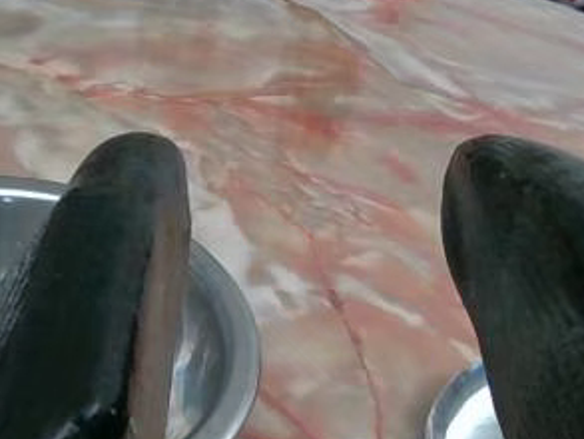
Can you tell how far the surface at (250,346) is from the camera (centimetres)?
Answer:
approximately 19.9 cm
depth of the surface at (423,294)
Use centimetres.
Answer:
approximately 31.0 cm
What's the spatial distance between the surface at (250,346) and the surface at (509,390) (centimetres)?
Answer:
approximately 11.7 cm
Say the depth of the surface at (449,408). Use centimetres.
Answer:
approximately 24.1 cm
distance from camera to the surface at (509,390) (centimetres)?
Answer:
approximately 8.8 cm
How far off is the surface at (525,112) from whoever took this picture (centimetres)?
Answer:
approximately 51.2 cm
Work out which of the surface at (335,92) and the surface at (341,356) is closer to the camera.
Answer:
the surface at (341,356)
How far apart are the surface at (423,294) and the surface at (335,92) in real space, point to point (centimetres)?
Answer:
approximately 18.1 cm
